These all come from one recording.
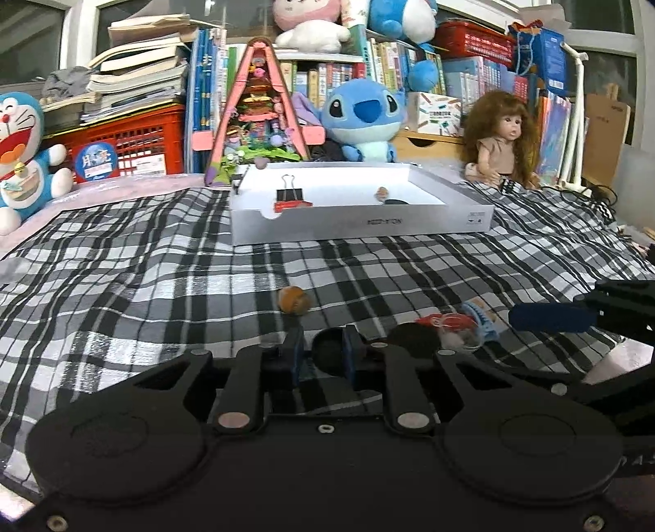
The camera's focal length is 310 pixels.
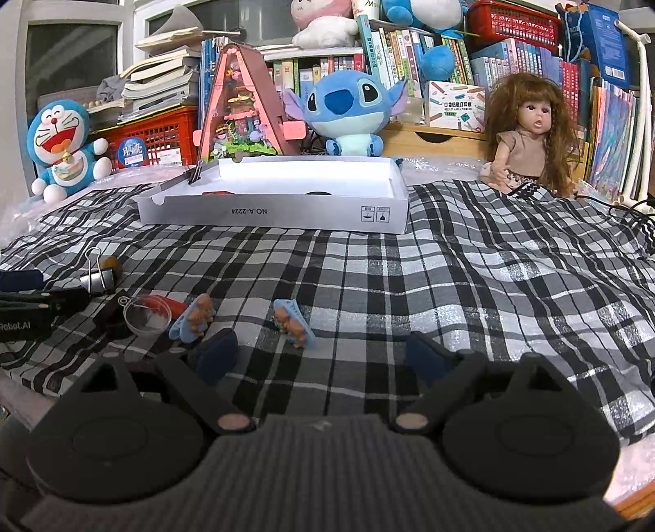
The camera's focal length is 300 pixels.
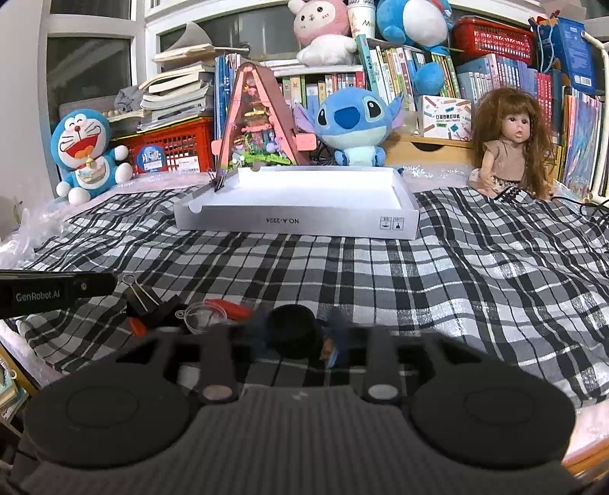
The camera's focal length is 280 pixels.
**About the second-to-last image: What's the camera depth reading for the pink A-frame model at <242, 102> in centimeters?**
47.2 cm.

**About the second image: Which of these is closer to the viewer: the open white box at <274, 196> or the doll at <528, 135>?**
The open white box.

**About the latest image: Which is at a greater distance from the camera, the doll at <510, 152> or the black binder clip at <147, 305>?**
The doll.

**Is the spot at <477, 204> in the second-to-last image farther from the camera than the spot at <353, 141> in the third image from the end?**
No.

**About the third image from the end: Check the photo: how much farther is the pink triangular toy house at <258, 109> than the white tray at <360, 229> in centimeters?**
15.2 cm.

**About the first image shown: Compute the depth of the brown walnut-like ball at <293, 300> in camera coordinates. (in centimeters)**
19.4 cm.

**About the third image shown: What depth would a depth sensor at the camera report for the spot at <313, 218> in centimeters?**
30.7 cm.

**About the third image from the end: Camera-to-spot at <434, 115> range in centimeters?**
60.5 cm.

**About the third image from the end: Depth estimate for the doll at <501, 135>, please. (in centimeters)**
54.1 cm.

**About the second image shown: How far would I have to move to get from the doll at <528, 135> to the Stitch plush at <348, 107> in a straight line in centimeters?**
31.6 cm.

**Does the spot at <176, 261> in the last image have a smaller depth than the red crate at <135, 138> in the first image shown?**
Yes.

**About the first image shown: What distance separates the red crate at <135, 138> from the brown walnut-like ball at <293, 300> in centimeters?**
49.8 cm.

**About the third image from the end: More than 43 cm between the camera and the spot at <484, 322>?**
No.

